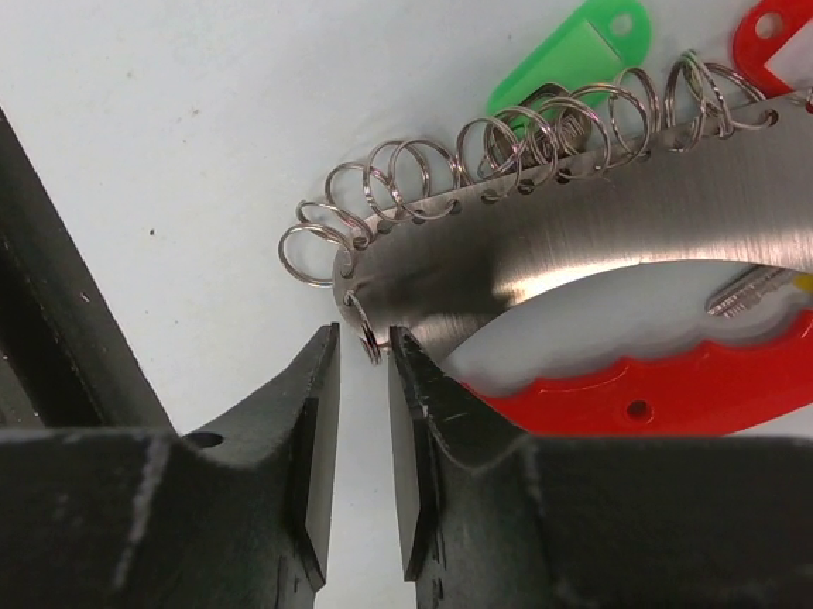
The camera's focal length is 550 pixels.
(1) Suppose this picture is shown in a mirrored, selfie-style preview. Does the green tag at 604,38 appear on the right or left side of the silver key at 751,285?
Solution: Right
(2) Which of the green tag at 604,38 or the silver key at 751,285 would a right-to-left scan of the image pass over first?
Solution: The silver key
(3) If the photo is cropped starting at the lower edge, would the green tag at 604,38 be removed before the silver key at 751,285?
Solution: No
